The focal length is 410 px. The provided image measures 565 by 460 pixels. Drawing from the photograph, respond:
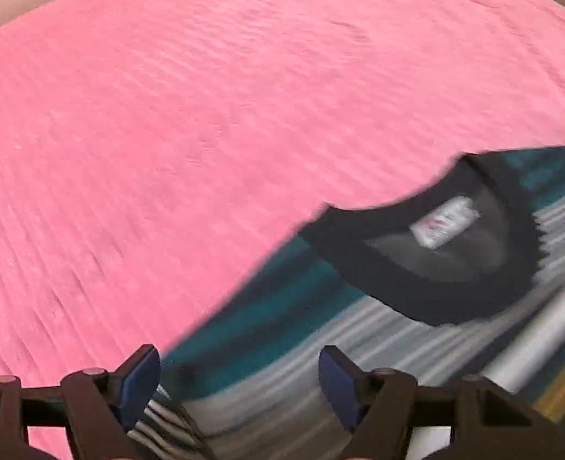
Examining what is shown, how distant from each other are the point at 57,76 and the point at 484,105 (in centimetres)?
47.6

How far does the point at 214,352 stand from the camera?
0.673 ft

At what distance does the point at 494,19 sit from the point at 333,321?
570 millimetres

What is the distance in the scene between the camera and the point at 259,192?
11.19 inches

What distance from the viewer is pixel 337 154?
0.307 meters

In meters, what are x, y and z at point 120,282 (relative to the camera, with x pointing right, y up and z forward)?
(-0.103, -0.032, 0.243)

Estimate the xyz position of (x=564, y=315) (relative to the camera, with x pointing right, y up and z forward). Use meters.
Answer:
(0.180, -0.049, 0.209)

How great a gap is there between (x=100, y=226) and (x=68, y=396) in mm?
212

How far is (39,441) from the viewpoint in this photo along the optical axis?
169 mm

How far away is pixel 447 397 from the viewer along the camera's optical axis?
0.089 metres

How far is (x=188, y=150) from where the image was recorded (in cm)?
31.6

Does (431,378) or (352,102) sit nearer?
(431,378)

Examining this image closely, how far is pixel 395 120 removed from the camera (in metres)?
0.334

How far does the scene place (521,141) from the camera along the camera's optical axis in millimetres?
320

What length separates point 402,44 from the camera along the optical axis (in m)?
0.427

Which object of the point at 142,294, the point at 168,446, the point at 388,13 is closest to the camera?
the point at 168,446

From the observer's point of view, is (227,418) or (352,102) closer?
(227,418)

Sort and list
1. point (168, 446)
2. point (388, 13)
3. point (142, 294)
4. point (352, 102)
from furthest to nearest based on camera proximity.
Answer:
1. point (388, 13)
2. point (352, 102)
3. point (142, 294)
4. point (168, 446)

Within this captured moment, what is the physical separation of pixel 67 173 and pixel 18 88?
22.7 cm

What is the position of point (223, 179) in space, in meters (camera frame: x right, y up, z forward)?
(-0.043, 0.037, 0.294)

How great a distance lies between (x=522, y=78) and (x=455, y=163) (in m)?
0.224

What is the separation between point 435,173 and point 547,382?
0.553ft
